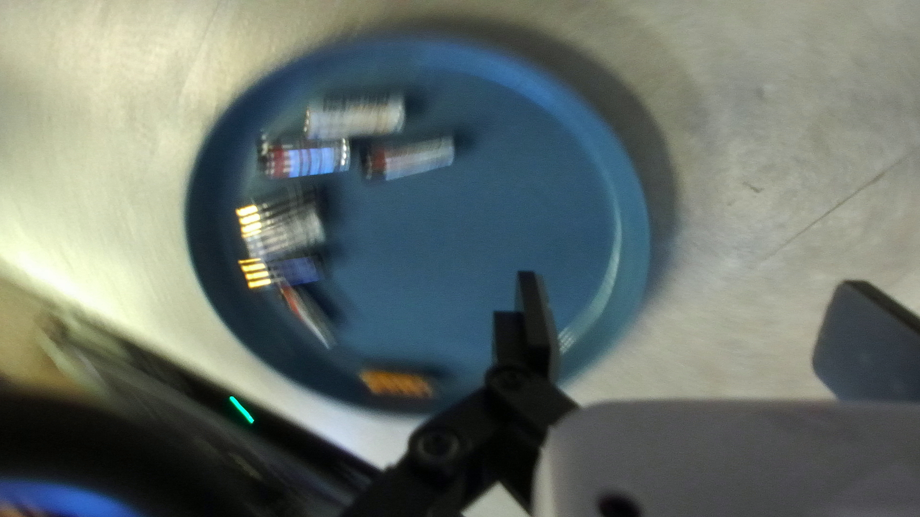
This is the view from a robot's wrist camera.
What's the z-distance of the orange battery at (399,383) from the camera in millimetres? No need to be exact.
approx. 336 mm
How long is the white battery at (354,118) from one end to the other in millimetres? No need to be exact.
approx. 48 mm
The white battery at (354,118): how wide in millimetres? No need to be exact.
approx. 18 mm
